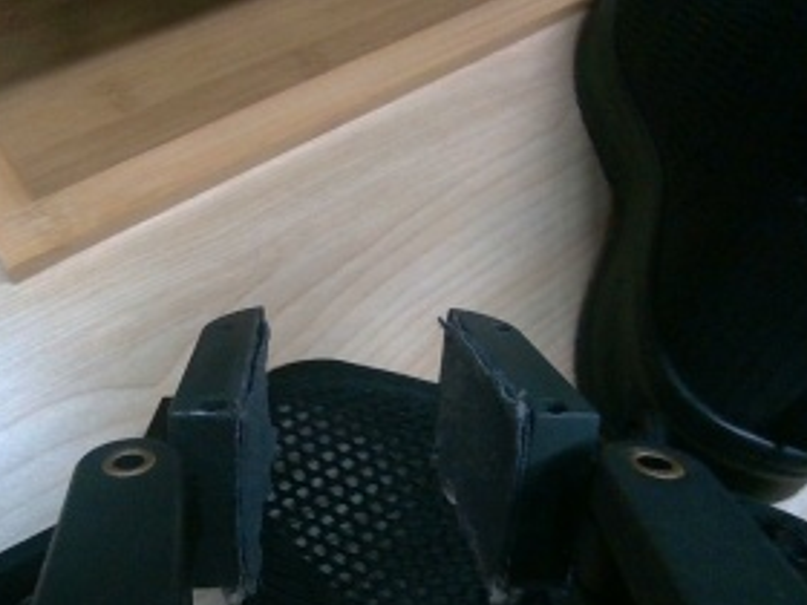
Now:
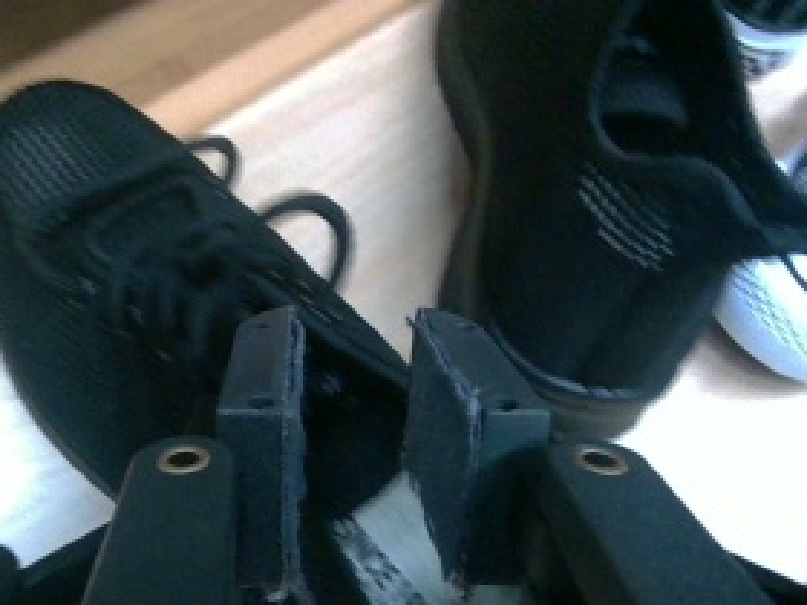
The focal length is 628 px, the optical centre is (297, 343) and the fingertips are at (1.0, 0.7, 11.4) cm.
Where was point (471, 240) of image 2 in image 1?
[632, 268]
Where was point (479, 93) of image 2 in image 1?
[642, 115]
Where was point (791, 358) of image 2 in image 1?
out of view
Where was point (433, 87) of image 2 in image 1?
[573, 107]
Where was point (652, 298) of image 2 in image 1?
out of view
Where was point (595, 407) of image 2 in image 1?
[778, 466]
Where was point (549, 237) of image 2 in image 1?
[756, 272]
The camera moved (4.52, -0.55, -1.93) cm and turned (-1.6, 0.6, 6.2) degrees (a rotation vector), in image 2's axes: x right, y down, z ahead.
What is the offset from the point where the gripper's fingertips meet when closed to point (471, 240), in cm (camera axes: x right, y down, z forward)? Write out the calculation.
Match in image 1: (632, 268)
Lens distortion: small
Corrected for the turn = (632, 268) rotated by (1.6, -0.6, -6.2) degrees = (614, 215)
Disparity in x = 614 - 471 = 143 px
Pixels from centre = 614 - 297 = 317 px
Depth = (focal length * move right - pixels from centre * move ahead) / disparity = (628 * 4.52 - 317 * (-1.93)) / 143 = (2838.56 - (-611.81)) / 143 = 3450.37 / 143 = 24.1 cm
Right of the camera = (x - centre x) * depth / focal length = (471 - 297) * 24.1 / 628 = 6.7 cm
Down from the camera = (y - centre y) * depth / focal length = (240 - 343) * 24.1 / 628 = -4.0 cm
From the fingertips = (right, down, depth) - fingertips = (6.7, -4.0, 24.1) - (1.0, 0.7, 11.4) = (5.7, -4.7, 12.7) cm
Between the fingers? no
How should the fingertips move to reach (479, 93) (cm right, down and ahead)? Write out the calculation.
Match in image 1: (642, 115)
Lens distortion: small
Corrected for the turn = (642, 115) rotated by (1.6, -0.6, -6.2) degrees = (610, 60)
Disparity in x = 610 - 479 = 131 px
Pixels from centre = 610 - 297 = 313 px
Depth = (focal length * move right - pixels from centre * move ahead) / disparity = (628 * 4.52 - 313 * (-1.93)) / 131 = (2838.56 - (-604.09)) / 131 = 3442.65 / 131 = 26.3 cm
Right of the camera = (x - centre x) * depth / focal length = (479 - 297) * 26.3 / 628 = 7.6 cm
Down from the camera = (y - centre y) * depth / focal length = (93 - 343) * 26.3 / 628 = -10.5 cm
From the fingertips = (right, down, depth) - fingertips = (7.6, -10.5, 26.3) - (1.0, 0.7, 11.4) = (6.6, -11.2, 14.9) cm
Between the fingers? no
